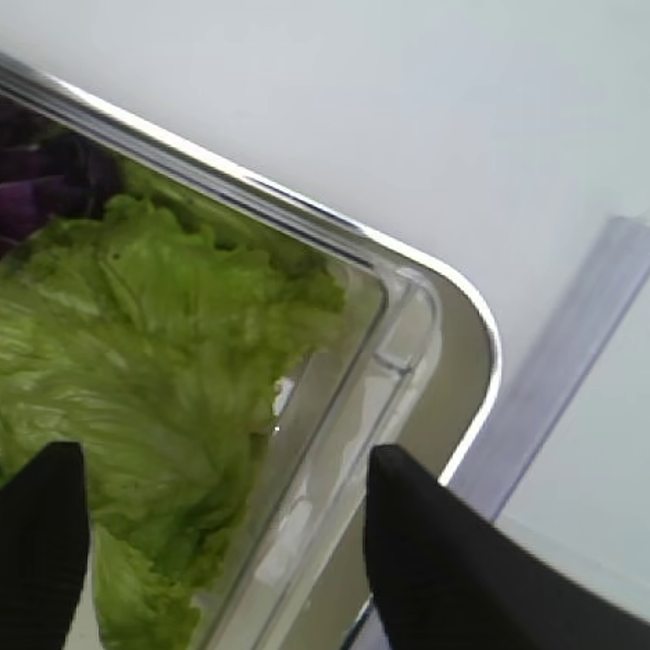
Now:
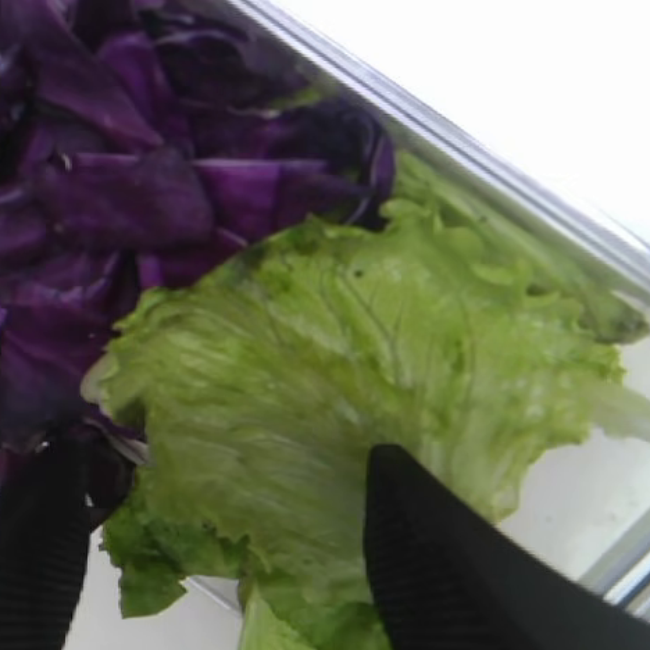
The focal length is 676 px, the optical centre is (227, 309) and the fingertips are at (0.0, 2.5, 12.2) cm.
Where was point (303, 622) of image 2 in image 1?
[141, 541]
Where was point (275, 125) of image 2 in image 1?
[35, 155]
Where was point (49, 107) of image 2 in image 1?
out of view
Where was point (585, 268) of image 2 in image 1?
[270, 226]
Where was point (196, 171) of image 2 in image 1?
out of view
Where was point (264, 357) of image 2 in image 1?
[50, 327]
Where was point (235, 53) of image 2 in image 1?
out of view
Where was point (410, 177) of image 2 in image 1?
[133, 178]
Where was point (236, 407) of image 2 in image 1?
[43, 371]
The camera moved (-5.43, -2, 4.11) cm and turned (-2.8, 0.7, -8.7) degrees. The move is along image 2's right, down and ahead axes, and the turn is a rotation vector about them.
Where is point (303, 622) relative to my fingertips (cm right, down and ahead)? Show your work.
Match in image 1: (141, 541)
Lens distortion: small
Without the rotation = (141, 541) rotated by (2.8, -0.7, 8.7) degrees = (103, 489)
Disparity in x = 103 - 303 = -200 px
Pixels from centre = 103 - 227 = -124 px
Depth = (focal length × move right - pixels from centre × move ahead) / disparity = (676 × (-5.43) - (-124) × 4.11) / (-200) = (-3670.68 - (-509.64)) / (-200) = -3161.04 / (-200) = 15.8 cm
Right of the camera = (x - centre x) × depth / focal length = (303 - 227) × 15.8 / 676 = 1.8 cm
Down from the camera = (y - centre y) × depth / focal length = (622 - 309) × 15.8 / 676 = 7.3 cm
From the fingertips = (right, down, depth) - fingertips = (1.8, 7.3, 15.8) - (0.0, 2.5, 12.2) = (1.8, 4.8, 3.6) cm
Between the fingers? no
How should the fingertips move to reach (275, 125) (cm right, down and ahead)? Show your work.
Match in image 1: (35, 155)
Lens distortion: small
Without the rotation = (35, 155) rotated by (2.8, -0.7, 8.7) degrees = (52, 91)
Disparity in x = 52 - 275 = -223 px
Pixels from centre = 52 - 227 = -175 px
Depth = (focal length × move right - pixels from centre × move ahead) / disparity = (676 × (-5.43) - (-175) × 4.11) / (-223) = (-3670.68 - (-719.25)) / (-223) = -2951.43 / (-223) = 13.2 cm
Right of the camera = (x - centre x) × depth / focal length = (275 - 227) × 13.2 / 676 = 0.9 cm
Down from the camera = (y - centre y) × depth / focal length = (125 - 309) × 13.2 / 676 = -3.6 cm
From the fingertips = (right, down, depth) - fingertips = (0.9, -3.6, 13.2) - (0.0, 2.5, 12.2) = (0.9, -6.1, 1.0) cm
Between the fingers? no
